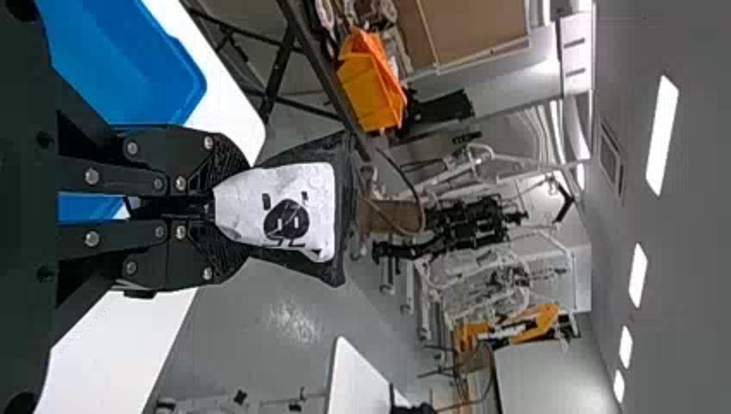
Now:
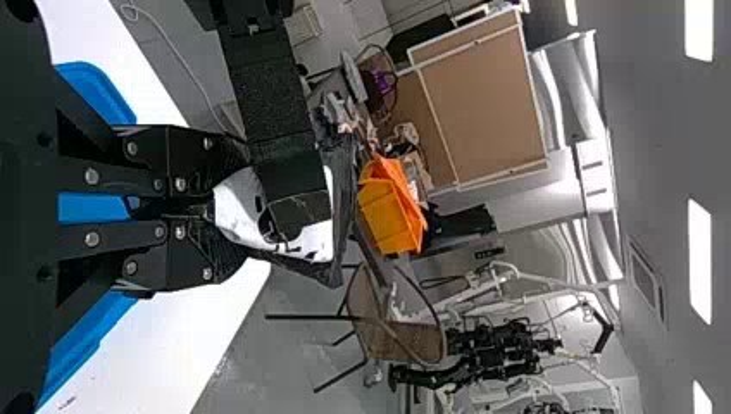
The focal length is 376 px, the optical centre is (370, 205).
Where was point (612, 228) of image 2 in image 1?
[586, 110]
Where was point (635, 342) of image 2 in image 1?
[593, 215]
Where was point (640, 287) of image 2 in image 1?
[604, 165]
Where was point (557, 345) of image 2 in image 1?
[524, 217]
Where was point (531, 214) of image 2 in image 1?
[510, 97]
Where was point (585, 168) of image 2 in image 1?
[567, 46]
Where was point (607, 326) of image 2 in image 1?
[569, 198]
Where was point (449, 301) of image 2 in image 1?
[427, 183]
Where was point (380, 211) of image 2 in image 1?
[361, 87]
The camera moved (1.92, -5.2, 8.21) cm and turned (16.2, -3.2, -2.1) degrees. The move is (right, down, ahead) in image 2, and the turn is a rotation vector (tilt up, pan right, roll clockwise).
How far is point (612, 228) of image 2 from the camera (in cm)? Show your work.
Same point in image 1: (586, 110)
Lens distortion: small
With the camera's turn undone = (586, 110) rotated by (-16.2, 3.2, 2.1) degrees = (610, 225)
Shift in y = 225 - 228 = -3 px, too small to triangulate
Depth by eye ≈ 447.7 cm
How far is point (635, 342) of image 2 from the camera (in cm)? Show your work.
Same point in image 1: (593, 215)
Lens distortion: small
With the camera's turn undone = (593, 215) rotated by (-16.2, 3.2, 2.1) degrees = (633, 337)
Shift in y = 337 - 342 = -5 px, too small to triangulate
Depth by eye ≈ 511.3 cm
